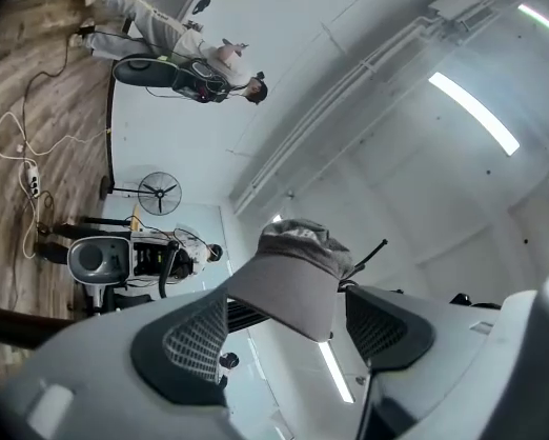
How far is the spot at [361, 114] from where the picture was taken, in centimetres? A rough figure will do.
Roughly 219 cm.
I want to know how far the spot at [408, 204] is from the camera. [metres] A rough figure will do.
Roughly 1.96 m.
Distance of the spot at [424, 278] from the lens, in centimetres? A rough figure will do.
Roughly 171 cm.
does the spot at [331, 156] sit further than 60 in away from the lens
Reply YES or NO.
YES.
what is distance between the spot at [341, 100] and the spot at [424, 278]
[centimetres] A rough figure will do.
Roughly 298 cm.
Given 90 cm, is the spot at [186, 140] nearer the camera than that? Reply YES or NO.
NO.
